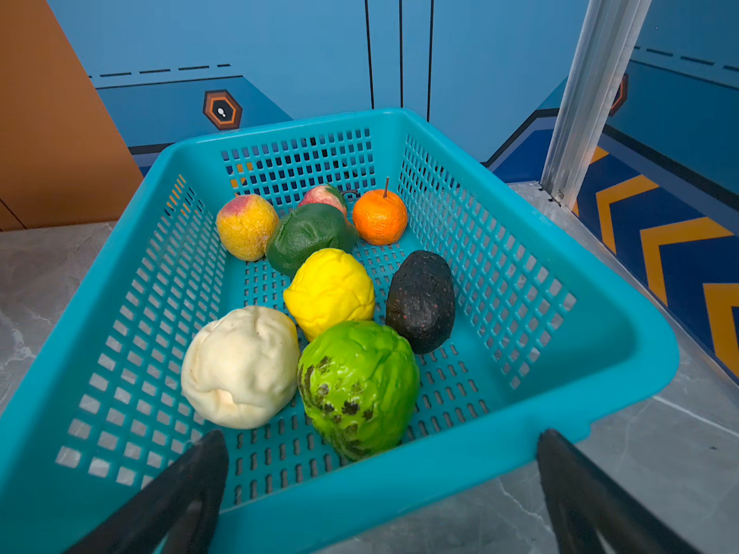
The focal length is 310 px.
1. Relative to my fingertips, how far to the side is the orange fruit at <378, 212>? (Unit: centimetres) Tell me briefly.
0.8 centimeters left, more or less.
2. How close are the fingertips to the dark green fruit at <421, 287>, distance-wise? (Unit: centimetres) Tell me briefly.
I estimate 12.3 centimeters.
3. Which way should I jog the tool to line it up with the yellow fruit at <329, 295>, left or right? Tell me briefly.
The yellow fruit at <329, 295>? left.
4. What distance is the yellow fruit at <329, 295> from the camera at? (Unit: centimetres) Tell me briefly.
It's 20.0 centimeters away.
5. The teal basket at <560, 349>: left or right of the hand? Tell me briefly.
The teal basket? right.
